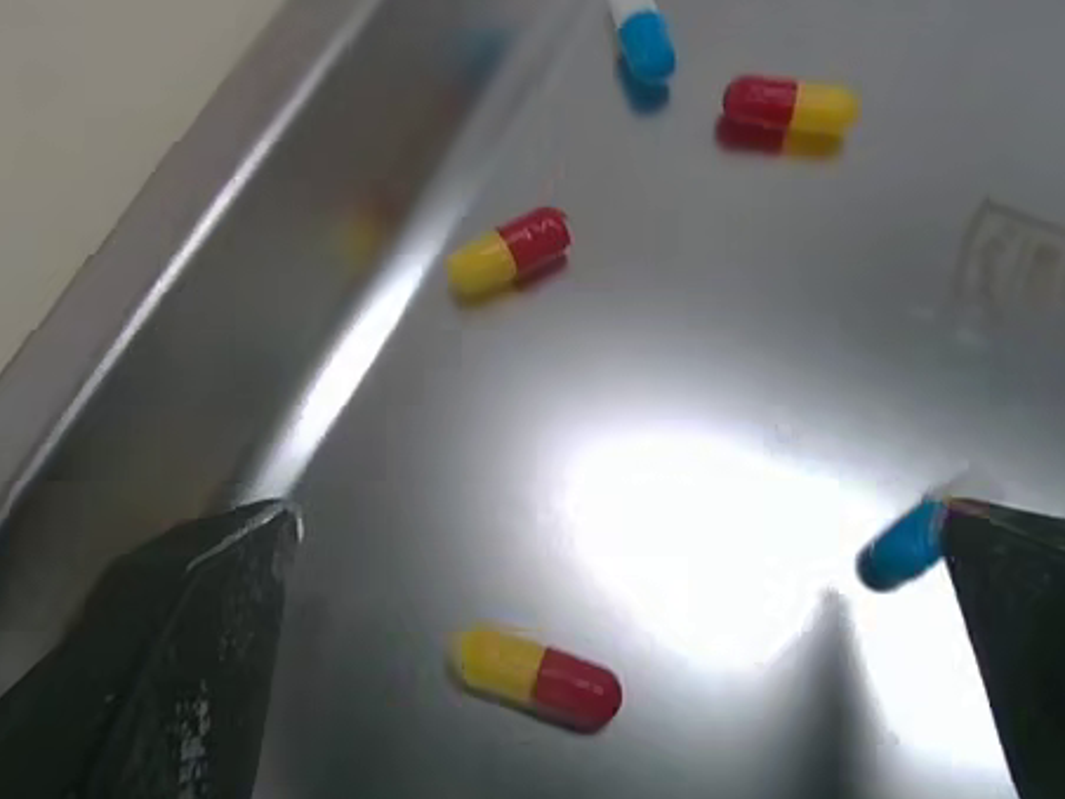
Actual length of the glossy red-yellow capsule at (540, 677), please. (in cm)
2.1 cm
